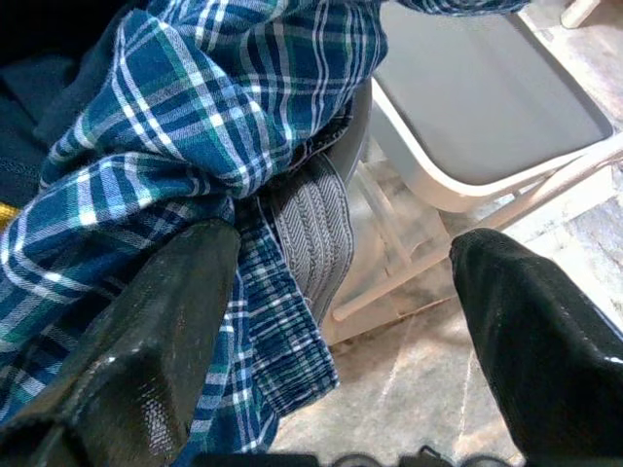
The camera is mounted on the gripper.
- what is distance between the hanging plaid shirt at (224, 116) and the surface at (313, 162)
Tell me briefly.
- Close to 6.4cm.
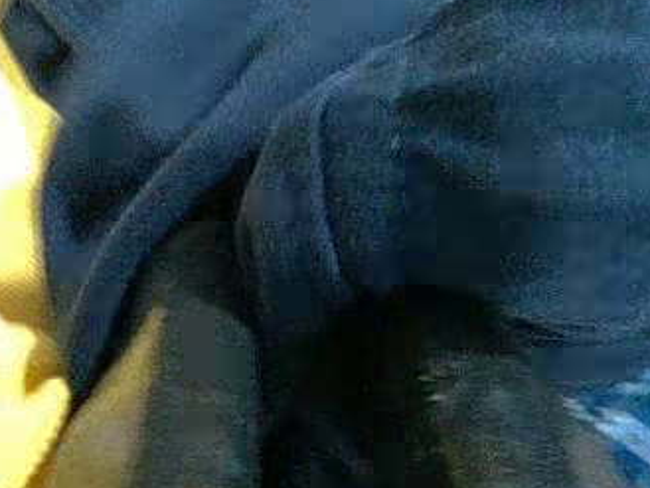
- what is distance between the surface at (390, 121) and the navy garment at (564, 125)
Tell me briefly.
- Close to 1.4cm.
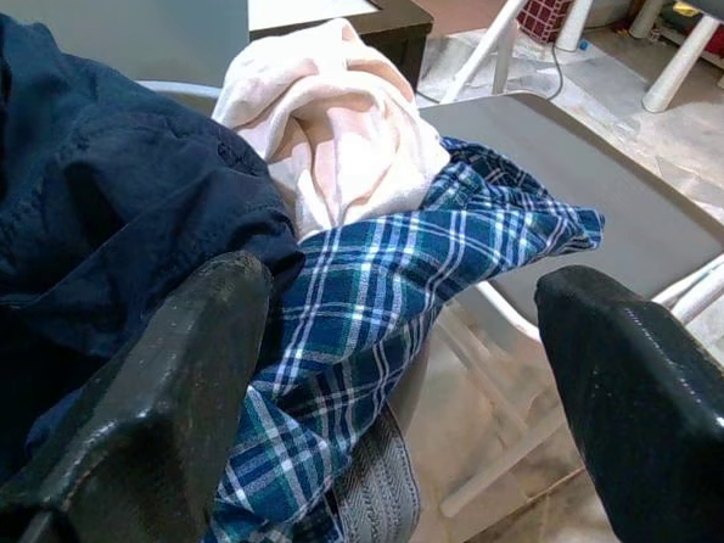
- what is distance between the surface at (203, 202) and the plaid cloth at (398, 284)
Tell me briefly.
- Close to 6.2cm.
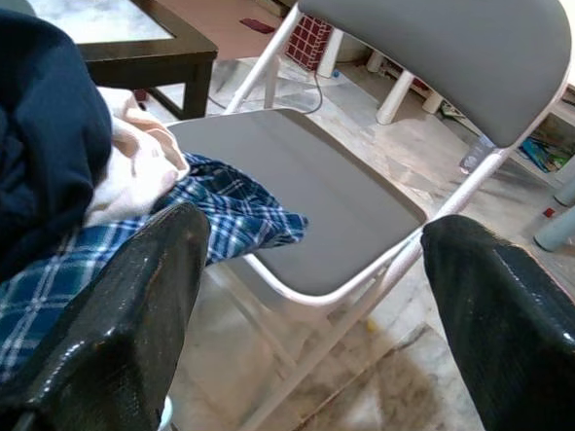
- what is distance between the surface at (222, 337) and the grey folding chair at (341, 196)
Tell me briefly.
- Close to 43.6cm.
